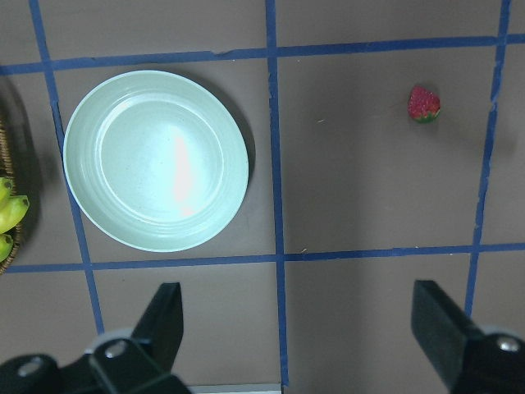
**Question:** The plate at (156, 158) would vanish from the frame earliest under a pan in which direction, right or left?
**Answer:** right

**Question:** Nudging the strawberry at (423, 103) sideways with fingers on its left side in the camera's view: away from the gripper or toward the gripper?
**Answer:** away from the gripper

